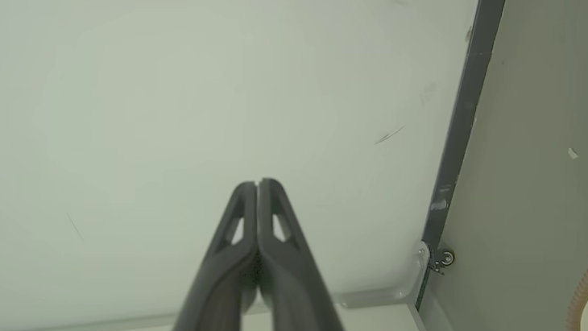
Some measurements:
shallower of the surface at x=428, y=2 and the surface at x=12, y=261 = surface at x=428, y=2
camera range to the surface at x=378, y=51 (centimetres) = 69.9
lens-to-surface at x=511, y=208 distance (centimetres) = 74.3
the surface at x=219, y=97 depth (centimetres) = 68.7
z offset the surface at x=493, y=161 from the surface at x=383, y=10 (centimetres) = 11.7
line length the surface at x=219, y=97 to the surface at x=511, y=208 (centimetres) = 54.1
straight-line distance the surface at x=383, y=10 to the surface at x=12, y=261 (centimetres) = 89.8
